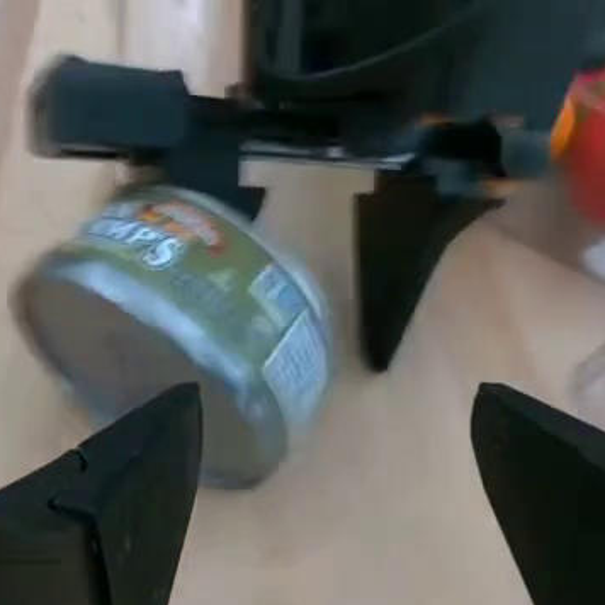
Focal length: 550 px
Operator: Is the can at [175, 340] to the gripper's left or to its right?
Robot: left
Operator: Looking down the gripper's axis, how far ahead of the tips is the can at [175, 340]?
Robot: 1.3 cm
